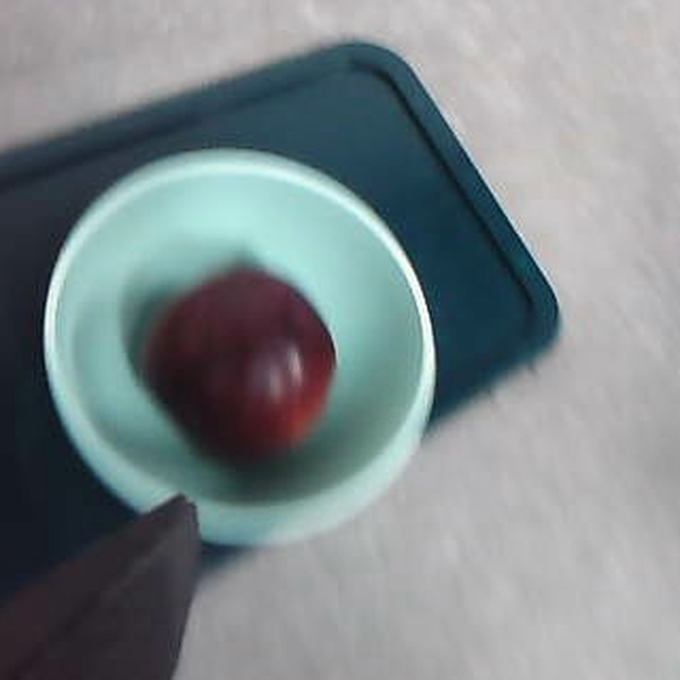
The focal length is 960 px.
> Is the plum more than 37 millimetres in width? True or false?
True
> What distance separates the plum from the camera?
300 millimetres
